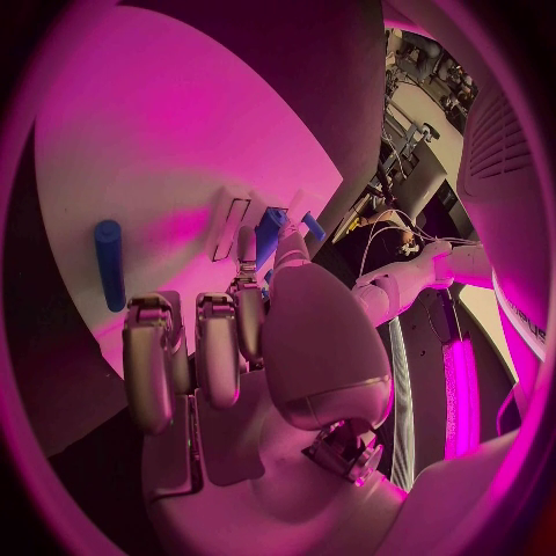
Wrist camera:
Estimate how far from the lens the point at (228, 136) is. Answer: 7.7 cm
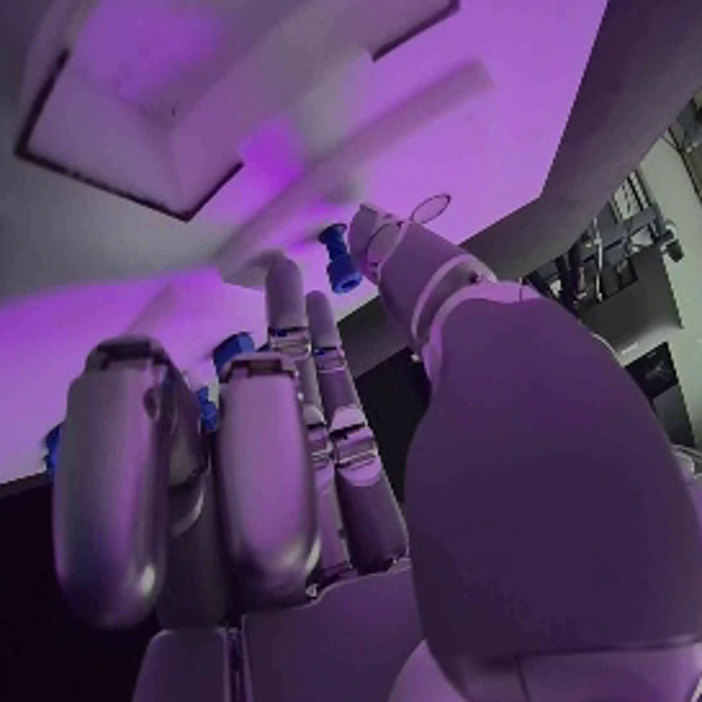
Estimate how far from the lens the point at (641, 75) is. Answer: 11.8 cm
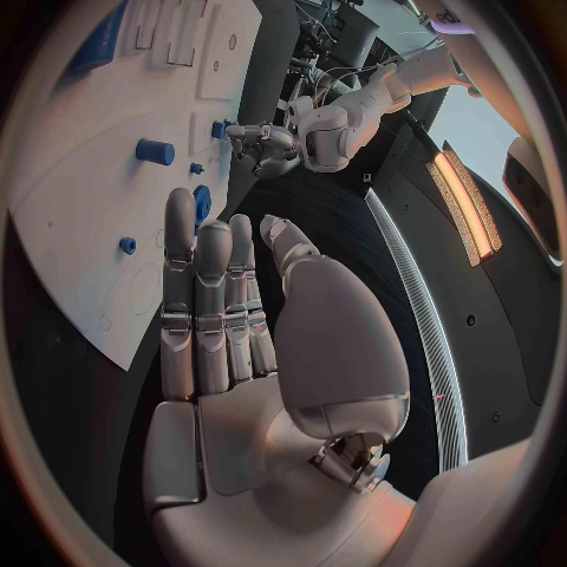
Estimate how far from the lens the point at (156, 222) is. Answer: 16.8 cm
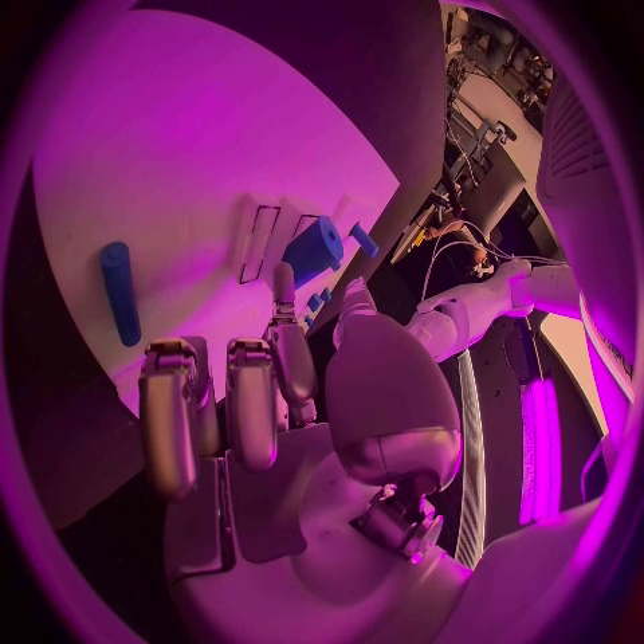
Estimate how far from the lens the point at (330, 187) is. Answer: 14.8 cm
